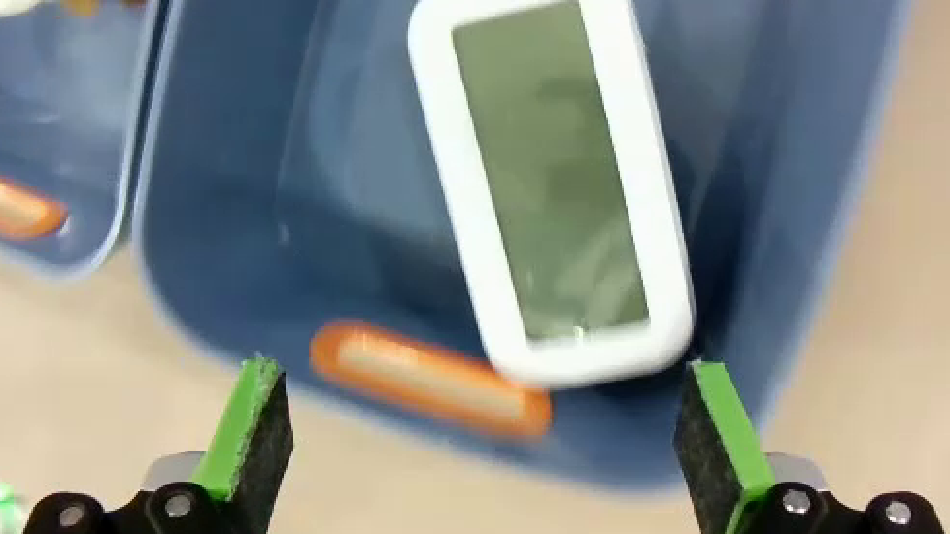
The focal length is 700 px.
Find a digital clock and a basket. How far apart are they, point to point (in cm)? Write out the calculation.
Digital clock: at (552, 162), depth ~ 21.4 cm
Basket: at (824, 55), depth ~ 20.6 cm
Offset in the image plane ~ 9.7 cm
Depth offset = 21.4 - 20.6 = 0.8 cm
Distance = sqrt(offset in the image plane**2 + depth offset**2) = sqrt(9.7**2 + 0.8**2) = 9.7 cm
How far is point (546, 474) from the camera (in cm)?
19.1
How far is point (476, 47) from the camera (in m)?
0.211
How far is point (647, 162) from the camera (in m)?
0.206
